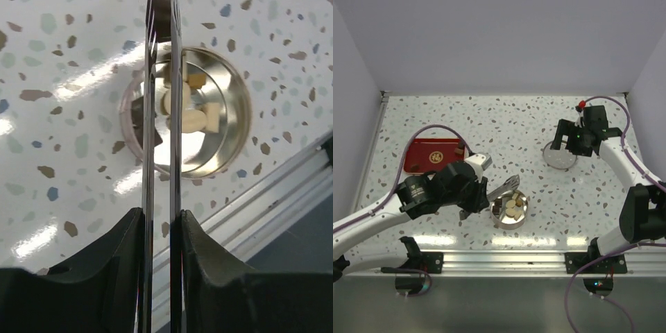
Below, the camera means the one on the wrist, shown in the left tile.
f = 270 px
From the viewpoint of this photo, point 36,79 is 28.7 cm away.
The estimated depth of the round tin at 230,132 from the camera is 32.9 cm.
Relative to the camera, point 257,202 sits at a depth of 37.9 cm.
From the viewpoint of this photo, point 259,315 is 3.0 cm away.
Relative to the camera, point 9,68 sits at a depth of 28.0 cm.
